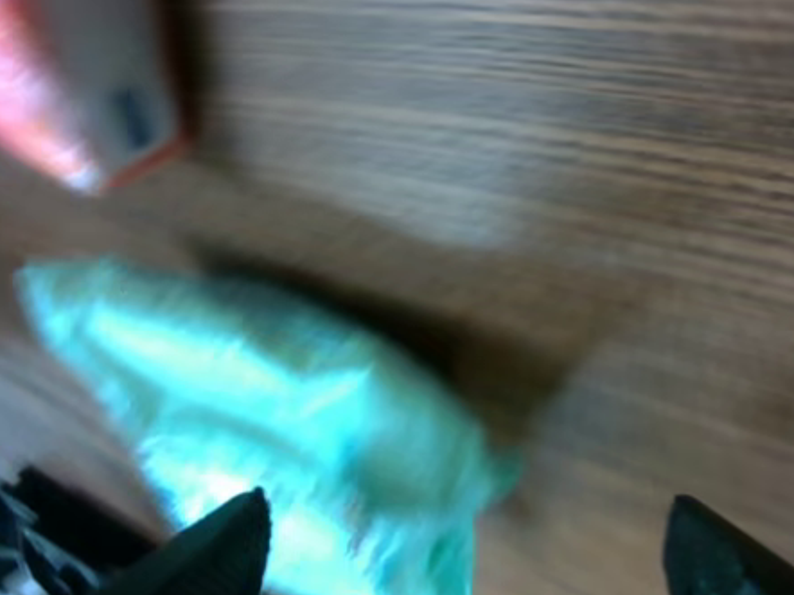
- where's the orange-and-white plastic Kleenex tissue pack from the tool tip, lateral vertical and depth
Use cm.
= 7.1 left, 6.9 up, 3.0 forward
